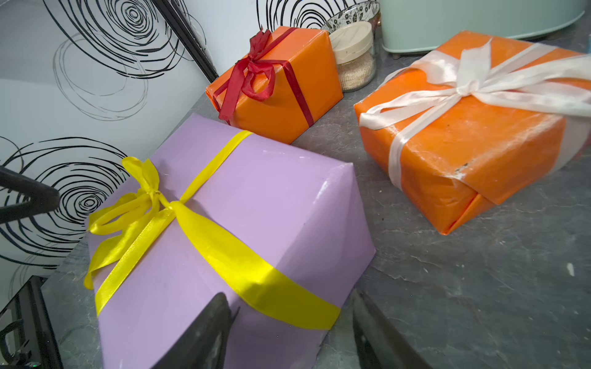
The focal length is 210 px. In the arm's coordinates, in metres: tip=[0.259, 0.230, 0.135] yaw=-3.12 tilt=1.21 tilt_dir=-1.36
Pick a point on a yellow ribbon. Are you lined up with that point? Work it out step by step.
Yellow ribbon: pixel (275, 296)
Spot straight below the gripper: (350, 335)
Error right in the picture ≈ -0.010 m
Error up in the picture ≈ 0.003 m
Picture right, in the arm's axes = (cos(yaw), sin(yaw)) = (cos(-3.12), sin(-3.12)) = (-1.000, -0.022)
Picture up, in the arm's axes = (-sin(yaw), cos(yaw)) = (0.022, -1.000)
Move = error right × picture right + error up × picture up = -0.010 × (-1.000, -0.022) + 0.003 × (0.022, -1.000) = (0.010, -0.003) m
Goal = tip + move = (0.259, 0.230) + (0.010, -0.003) = (0.269, 0.227) m
Distance to move = √(0.010² + (-0.003)²) = 0.010 m
Lined up (within 0.02 m)? 0.010 < 0.02, so yes
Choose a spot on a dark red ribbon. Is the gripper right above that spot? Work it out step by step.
Dark red ribbon: pixel (239, 82)
Spot straight below the gripper: (350, 335)
Error right in the picture ≈ -0.081 m
Error up in the picture ≈ 0.268 m
Picture right, in the arm's axes = (cos(yaw), sin(yaw)) = (cos(-3.12), sin(-3.12)) = (-1.000, -0.022)
Picture up, in the arm's axes = (-sin(yaw), cos(yaw)) = (0.022, -1.000)
Move = error right × picture right + error up × picture up = -0.081 × (-1.000, -0.022) + 0.268 × (0.022, -1.000) = (0.087, -0.266) m
Goal = tip + move = (0.259, 0.230) + (0.087, -0.266) = (0.346, -0.036) m
Distance to move = √(0.087² + (-0.266)²) = 0.280 m
Lined up (within 0.02 m)? 0.280 ≥ 0.02, so no
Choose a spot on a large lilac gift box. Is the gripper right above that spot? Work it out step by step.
Large lilac gift box: pixel (280, 194)
Spot straight below the gripper: (350, 335)
Error right in the picture ≈ -0.003 m
Error up in the picture ≈ 0.052 m
Picture right, in the arm's axes = (cos(yaw), sin(yaw)) = (cos(-3.12), sin(-3.12)) = (-1.000, -0.022)
Picture up, in the arm's axes = (-sin(yaw), cos(yaw)) = (0.022, -1.000)
Move = error right × picture right + error up × picture up = -0.003 × (-1.000, -0.022) + 0.052 × (0.022, -1.000) = (0.004, -0.052) m
Goal = tip + move = (0.259, 0.230) + (0.004, -0.052) = (0.263, 0.178) m
Distance to move = √(0.004² + (-0.052)²) = 0.052 m
Lined up (within 0.02 m)? 0.052 ≥ 0.02, so no
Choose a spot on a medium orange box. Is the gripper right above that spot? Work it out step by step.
Medium orange box: pixel (274, 118)
Spot straight below the gripper: (350, 335)
Error right in the picture ≈ -0.057 m
Error up in the picture ≈ 0.252 m
Picture right, in the arm's axes = (cos(yaw), sin(yaw)) = (cos(-3.12), sin(-3.12)) = (-1.000, -0.022)
Picture up, in the arm's axes = (-sin(yaw), cos(yaw)) = (0.022, -1.000)
Move = error right × picture right + error up × picture up = -0.057 × (-1.000, -0.022) + 0.252 × (0.022, -1.000) = (0.063, -0.251) m
Goal = tip + move = (0.259, 0.230) + (0.063, -0.251) = (0.322, -0.021) m
Distance to move = √(0.063² + (-0.251)²) = 0.259 m
Lined up (within 0.02 m)? 0.259 ≥ 0.02, so no
